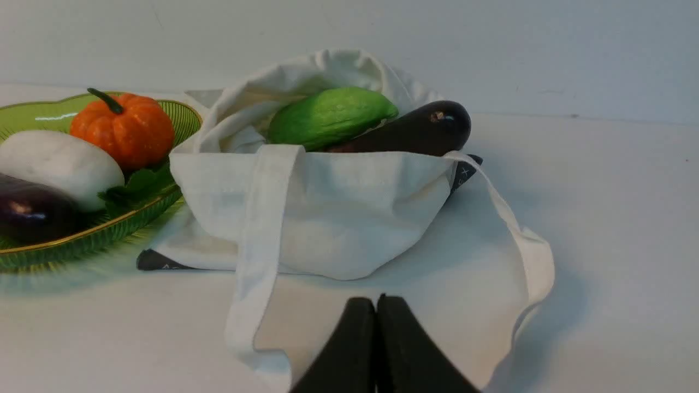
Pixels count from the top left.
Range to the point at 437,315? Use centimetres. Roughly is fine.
About 33 cm.
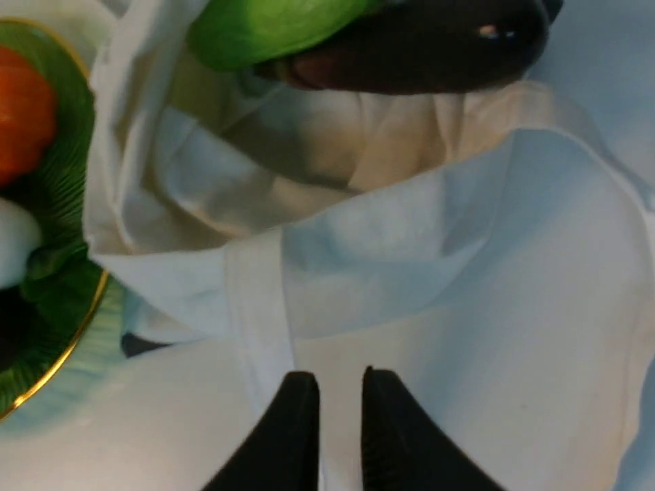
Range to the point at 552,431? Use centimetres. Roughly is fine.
About 31 cm.
